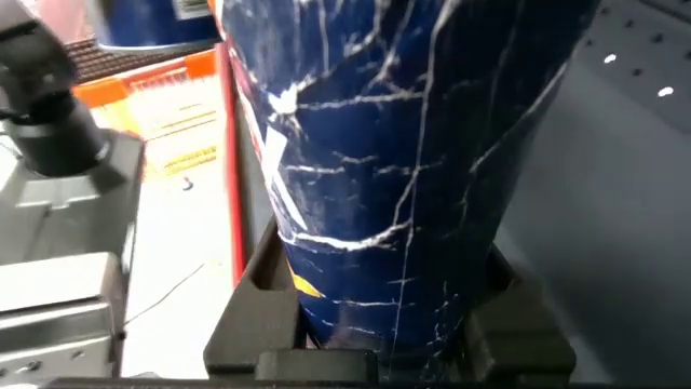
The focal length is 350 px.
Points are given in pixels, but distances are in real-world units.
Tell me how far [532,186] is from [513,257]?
5.9cm

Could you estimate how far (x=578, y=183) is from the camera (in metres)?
0.228

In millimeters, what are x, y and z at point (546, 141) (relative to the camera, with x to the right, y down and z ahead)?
(150, -39, 259)

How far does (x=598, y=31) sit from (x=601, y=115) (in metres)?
0.077

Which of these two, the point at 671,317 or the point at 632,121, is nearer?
the point at 671,317

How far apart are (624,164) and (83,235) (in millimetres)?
475

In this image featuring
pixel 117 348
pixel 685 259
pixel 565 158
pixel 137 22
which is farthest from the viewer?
pixel 117 348

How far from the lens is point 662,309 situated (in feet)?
0.561

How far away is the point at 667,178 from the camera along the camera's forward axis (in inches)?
8.76

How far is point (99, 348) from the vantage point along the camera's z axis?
11.35 inches

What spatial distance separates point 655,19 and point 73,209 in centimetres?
54.9

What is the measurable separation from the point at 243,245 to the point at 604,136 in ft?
0.865

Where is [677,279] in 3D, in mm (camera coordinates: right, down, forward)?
(171, 44, 179)

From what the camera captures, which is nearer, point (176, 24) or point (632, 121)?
point (176, 24)

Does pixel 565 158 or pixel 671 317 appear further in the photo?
pixel 565 158

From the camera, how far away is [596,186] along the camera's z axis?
0.737 ft

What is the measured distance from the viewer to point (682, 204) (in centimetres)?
20.8

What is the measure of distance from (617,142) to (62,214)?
51.3 centimetres

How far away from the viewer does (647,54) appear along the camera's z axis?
0.849 feet

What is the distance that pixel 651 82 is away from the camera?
0.259m

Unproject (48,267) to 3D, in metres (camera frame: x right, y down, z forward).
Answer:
(-0.256, 0.064, 0.303)

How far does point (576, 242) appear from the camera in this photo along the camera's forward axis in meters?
0.200

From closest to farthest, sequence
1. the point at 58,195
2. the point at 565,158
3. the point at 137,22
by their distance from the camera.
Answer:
the point at 137,22 → the point at 565,158 → the point at 58,195
